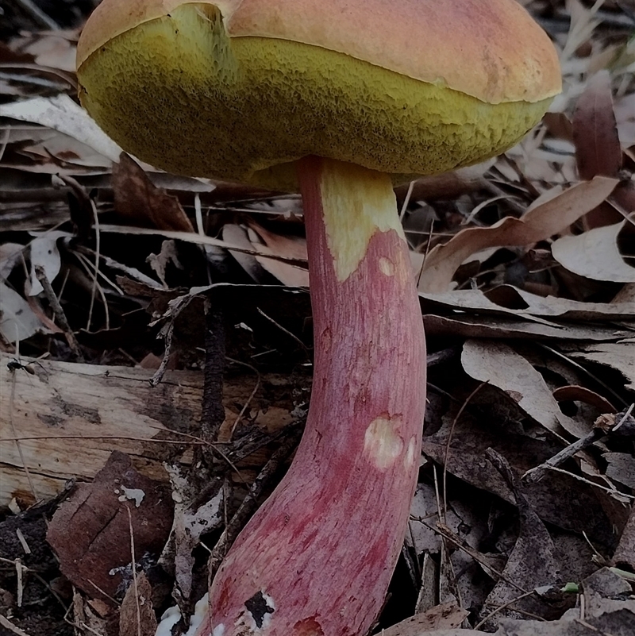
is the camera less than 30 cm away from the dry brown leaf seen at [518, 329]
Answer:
Yep
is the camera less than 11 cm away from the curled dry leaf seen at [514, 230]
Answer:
Nope
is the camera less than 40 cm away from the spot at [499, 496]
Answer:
Yep
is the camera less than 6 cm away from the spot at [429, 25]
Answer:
Nope
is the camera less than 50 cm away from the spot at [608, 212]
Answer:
Yep
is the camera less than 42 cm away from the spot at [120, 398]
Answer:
Yep
